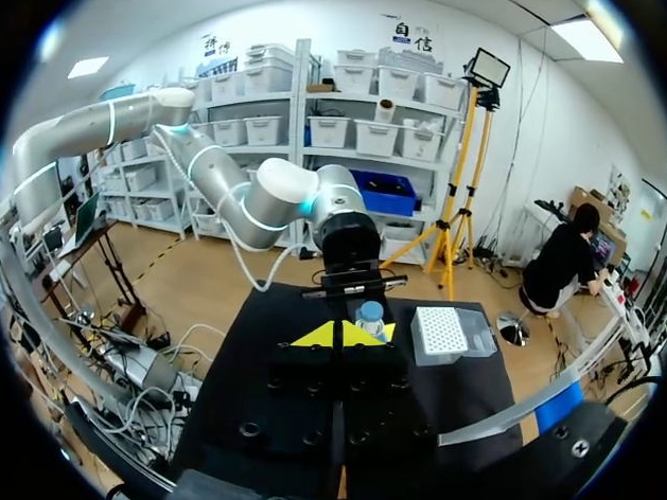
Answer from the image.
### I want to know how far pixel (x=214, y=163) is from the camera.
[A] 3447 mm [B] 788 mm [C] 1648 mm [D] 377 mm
D

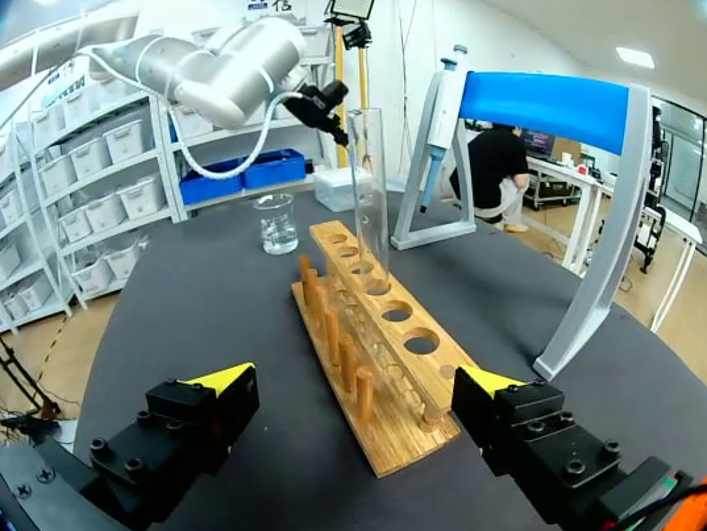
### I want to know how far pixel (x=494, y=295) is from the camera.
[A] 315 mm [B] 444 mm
A

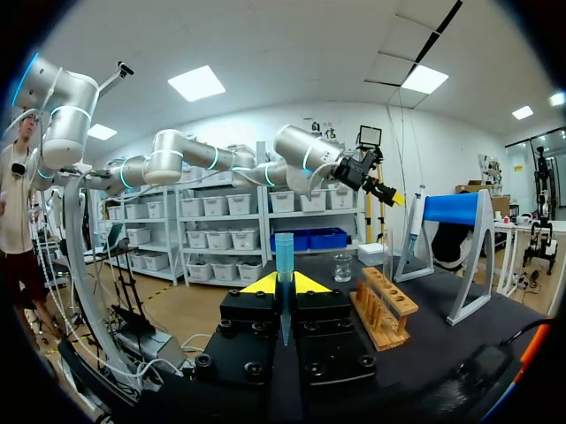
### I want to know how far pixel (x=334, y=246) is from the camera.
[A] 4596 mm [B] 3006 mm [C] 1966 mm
C

